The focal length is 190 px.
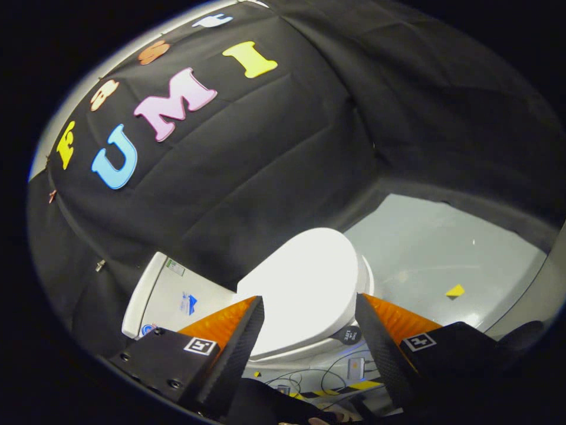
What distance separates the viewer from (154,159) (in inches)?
28.97

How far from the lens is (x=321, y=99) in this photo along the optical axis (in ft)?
2.422

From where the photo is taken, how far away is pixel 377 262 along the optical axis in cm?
67.5

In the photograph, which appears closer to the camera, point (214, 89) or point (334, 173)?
point (214, 89)

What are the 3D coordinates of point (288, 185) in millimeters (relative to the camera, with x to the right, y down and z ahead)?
(21, -146, 891)

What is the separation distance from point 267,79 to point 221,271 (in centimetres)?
115.3

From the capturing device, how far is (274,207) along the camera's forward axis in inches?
36.54

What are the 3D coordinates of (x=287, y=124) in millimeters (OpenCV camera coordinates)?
(7, -445, 771)

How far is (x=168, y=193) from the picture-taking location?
0.811 metres

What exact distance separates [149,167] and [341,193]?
987 millimetres

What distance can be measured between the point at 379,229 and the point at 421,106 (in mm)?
653

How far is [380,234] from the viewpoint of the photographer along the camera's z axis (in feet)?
2.522

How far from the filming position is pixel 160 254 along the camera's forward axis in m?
0.511

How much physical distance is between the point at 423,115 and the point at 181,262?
1434 millimetres

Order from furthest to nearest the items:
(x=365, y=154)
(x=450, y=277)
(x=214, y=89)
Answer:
(x=365, y=154), (x=214, y=89), (x=450, y=277)

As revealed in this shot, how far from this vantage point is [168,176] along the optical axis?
0.779 meters

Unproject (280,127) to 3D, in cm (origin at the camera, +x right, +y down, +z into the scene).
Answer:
(-2.3, -42.4, 77.3)

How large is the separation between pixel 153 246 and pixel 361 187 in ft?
4.026

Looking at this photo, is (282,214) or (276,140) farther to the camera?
(282,214)

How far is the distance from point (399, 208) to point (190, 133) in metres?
1.038

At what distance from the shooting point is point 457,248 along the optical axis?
0.456 m

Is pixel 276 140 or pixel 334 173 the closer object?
pixel 276 140

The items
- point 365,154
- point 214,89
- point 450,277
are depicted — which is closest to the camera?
point 450,277
